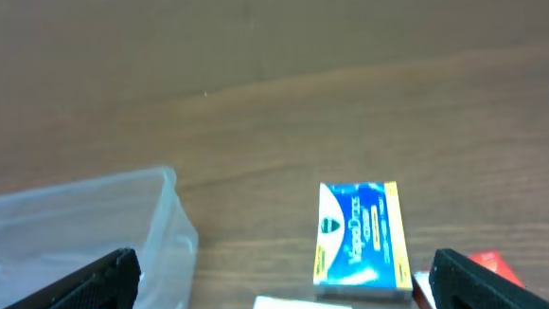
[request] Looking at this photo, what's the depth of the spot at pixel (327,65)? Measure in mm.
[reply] About 594 mm
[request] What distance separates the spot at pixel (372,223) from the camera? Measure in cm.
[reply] About 29.0 cm
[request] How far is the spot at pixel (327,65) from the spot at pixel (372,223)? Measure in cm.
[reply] About 38.6 cm
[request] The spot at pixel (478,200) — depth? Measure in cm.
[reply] About 31.6 cm
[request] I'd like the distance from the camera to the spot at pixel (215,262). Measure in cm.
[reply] About 33.1 cm
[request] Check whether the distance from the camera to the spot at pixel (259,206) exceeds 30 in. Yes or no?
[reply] No
